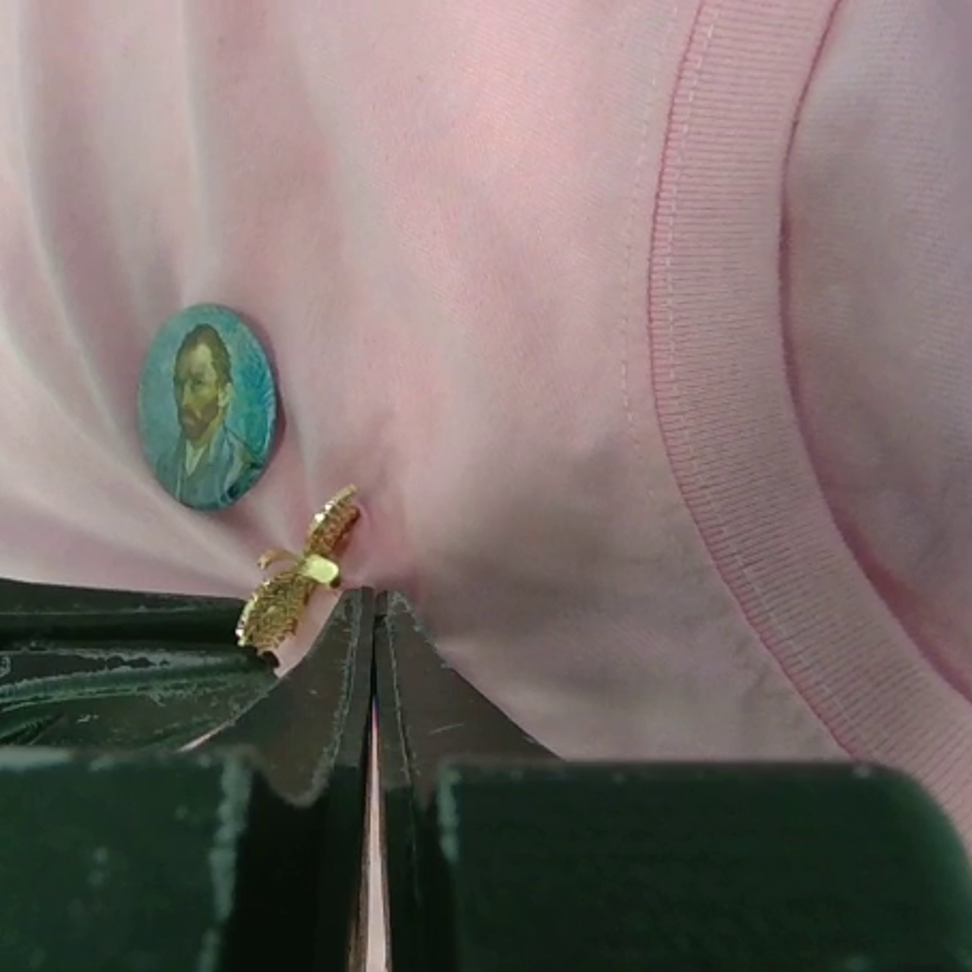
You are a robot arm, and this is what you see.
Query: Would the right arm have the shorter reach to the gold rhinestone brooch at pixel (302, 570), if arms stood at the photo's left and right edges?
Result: No.
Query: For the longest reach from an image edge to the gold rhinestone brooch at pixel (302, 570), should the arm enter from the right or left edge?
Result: Right.
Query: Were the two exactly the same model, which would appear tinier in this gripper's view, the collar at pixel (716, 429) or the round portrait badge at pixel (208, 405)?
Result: The round portrait badge.
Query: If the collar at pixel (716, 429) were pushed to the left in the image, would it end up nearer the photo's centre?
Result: Yes.
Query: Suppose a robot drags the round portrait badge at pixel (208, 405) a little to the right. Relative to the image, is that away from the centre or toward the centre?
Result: Toward the centre.
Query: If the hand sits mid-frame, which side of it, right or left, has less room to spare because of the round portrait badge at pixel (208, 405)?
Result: Left.
